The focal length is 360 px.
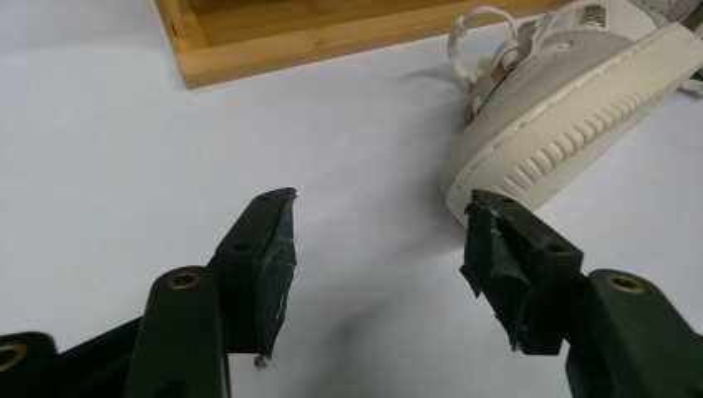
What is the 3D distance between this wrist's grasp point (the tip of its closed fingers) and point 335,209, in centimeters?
5.2

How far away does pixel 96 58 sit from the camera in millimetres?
207

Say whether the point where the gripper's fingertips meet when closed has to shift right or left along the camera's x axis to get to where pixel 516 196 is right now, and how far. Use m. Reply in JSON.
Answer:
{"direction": "right", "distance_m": 0.043}

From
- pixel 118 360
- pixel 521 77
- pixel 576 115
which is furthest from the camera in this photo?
pixel 521 77

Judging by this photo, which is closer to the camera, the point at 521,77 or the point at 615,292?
the point at 615,292

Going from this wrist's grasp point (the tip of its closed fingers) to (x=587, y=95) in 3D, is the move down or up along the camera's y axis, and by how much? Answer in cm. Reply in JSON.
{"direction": "up", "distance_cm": 3.6}

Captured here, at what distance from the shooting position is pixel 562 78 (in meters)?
0.123

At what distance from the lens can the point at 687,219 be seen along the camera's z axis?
0.563 feet

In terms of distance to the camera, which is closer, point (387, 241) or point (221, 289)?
point (221, 289)

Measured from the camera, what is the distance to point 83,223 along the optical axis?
148mm

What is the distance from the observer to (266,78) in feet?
0.683

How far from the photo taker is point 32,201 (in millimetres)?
151

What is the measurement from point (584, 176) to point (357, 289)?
13.3 cm

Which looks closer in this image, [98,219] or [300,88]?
[98,219]

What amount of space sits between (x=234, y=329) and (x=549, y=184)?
112mm

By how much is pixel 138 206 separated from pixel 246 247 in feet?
0.356

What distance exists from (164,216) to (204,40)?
119mm

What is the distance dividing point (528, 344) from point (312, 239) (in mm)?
95

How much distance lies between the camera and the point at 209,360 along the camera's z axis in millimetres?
50

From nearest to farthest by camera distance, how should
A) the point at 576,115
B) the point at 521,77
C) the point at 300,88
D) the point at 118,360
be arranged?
1. the point at 118,360
2. the point at 576,115
3. the point at 521,77
4. the point at 300,88

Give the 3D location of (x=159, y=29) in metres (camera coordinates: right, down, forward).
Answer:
(-0.122, -0.109, 0.228)

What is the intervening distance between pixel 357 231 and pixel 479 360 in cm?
6.8

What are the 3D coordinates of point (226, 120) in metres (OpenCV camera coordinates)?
(-0.065, -0.041, 0.187)

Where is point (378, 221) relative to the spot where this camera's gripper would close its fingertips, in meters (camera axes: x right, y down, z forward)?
(0.002, 0.008, 0.047)

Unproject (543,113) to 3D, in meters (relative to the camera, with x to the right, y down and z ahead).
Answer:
(0.063, -0.028, 0.119)

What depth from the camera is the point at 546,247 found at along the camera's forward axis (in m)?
0.071

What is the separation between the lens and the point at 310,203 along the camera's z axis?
162 mm
